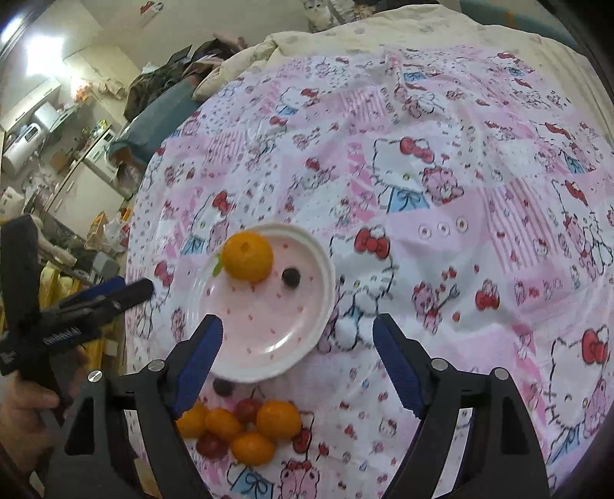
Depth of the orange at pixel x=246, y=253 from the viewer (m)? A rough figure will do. About 0.27 metres.
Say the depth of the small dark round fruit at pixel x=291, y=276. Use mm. About 266 millimetres.
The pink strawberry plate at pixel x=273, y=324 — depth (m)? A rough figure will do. About 0.26 metres.
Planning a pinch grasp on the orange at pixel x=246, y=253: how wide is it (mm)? About 64 millimetres.
